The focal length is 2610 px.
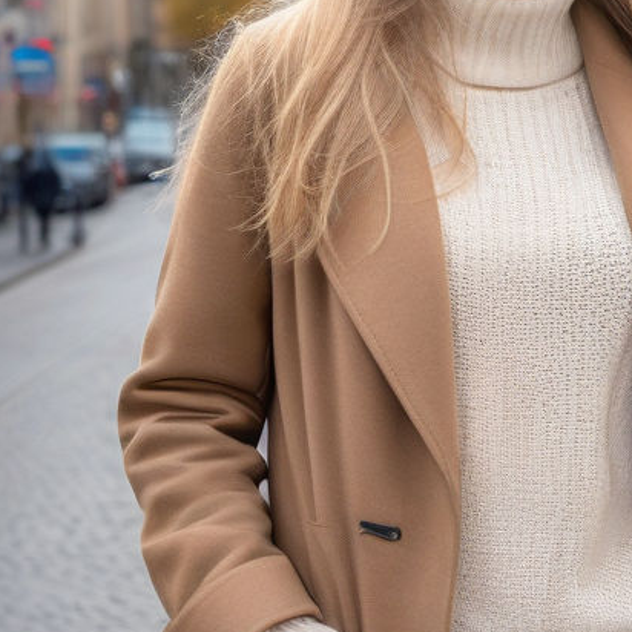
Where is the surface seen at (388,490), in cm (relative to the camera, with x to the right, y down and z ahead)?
(7, 18, 265)

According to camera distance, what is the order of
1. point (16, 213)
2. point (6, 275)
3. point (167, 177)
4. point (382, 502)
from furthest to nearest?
point (16, 213) → point (6, 275) → point (167, 177) → point (382, 502)

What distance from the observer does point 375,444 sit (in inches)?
104

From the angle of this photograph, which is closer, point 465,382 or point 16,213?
point 465,382

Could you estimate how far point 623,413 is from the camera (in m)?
2.79

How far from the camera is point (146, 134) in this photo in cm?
7599

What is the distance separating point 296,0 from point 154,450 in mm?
590

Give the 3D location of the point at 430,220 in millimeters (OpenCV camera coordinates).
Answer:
(119, -100, 2717)

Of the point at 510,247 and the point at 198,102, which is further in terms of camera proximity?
the point at 198,102

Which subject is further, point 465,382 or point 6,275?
point 6,275

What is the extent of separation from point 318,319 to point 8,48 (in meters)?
38.7

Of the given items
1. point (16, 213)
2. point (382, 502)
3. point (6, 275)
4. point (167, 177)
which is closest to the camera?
point (382, 502)

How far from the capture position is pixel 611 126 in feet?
9.49

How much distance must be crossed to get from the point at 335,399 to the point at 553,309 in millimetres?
256

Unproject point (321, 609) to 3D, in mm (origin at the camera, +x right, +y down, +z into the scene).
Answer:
(6, 301, 2705)

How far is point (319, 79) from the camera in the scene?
9.18 feet

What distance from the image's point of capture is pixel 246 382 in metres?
2.80

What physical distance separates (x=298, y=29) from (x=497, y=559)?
0.63 metres

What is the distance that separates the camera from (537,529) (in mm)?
2708

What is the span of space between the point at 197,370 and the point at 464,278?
30 centimetres

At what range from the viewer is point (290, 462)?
2740mm

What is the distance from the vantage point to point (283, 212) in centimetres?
272

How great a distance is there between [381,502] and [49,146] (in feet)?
172
